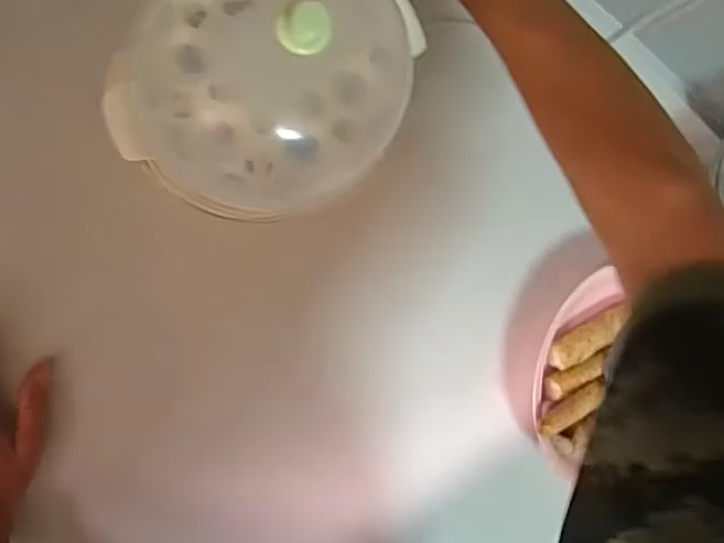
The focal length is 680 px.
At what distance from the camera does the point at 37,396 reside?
1.322 feet

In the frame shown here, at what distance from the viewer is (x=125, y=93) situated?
310mm

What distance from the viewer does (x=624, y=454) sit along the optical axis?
24.2cm

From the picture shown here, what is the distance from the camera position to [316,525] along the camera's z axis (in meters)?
0.482

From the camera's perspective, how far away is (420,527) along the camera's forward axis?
517mm

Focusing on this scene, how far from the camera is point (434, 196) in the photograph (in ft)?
1.673

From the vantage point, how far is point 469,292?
0.523 metres

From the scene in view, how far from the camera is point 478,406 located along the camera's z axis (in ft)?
1.731
